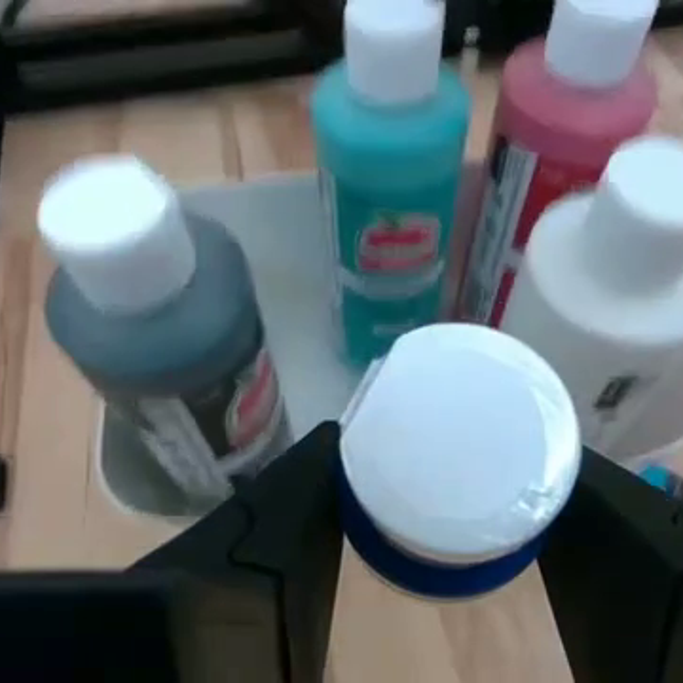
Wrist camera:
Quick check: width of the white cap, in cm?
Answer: 2.7 centimeters
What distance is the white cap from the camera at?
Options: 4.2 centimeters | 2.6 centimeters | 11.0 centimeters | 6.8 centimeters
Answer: 6.8 centimeters
